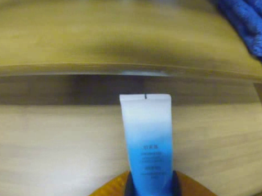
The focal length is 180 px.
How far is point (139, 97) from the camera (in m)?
0.123
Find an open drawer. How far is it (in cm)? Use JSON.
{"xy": [41, 150], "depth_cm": 16.9}
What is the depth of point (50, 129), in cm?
18.5
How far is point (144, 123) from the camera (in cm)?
12.5
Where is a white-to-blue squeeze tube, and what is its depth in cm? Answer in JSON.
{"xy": [147, 145], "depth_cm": 12.7}
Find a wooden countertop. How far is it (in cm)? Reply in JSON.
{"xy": [84, 34], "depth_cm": 12.8}
